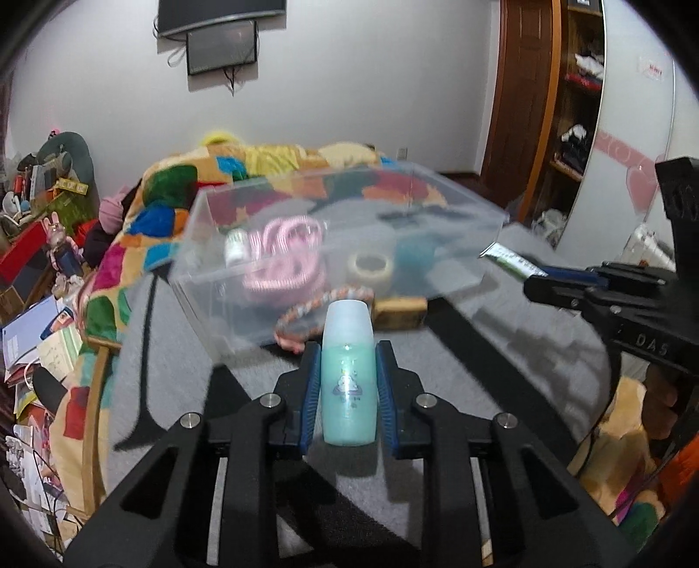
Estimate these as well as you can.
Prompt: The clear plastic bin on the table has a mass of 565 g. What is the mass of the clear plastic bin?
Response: The clear plastic bin has a mass of 565 g.

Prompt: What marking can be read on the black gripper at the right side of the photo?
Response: It is marked with what looks like "DAS".

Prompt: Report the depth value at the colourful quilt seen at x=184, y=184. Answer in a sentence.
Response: The image puts the colourful quilt seen at x=184, y=184 at a depth of 552mm.

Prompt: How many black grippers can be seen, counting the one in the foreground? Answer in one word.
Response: Two

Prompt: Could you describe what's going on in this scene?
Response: Inside a cluttered bedroom, a black gripper in the foreground holds a small bottle in front of a clear plastic bin on a grey and black surface. A second gripper on the right holds a slim packet. Behind them are a bed with bright bedding, a pale wall and some open shelves.

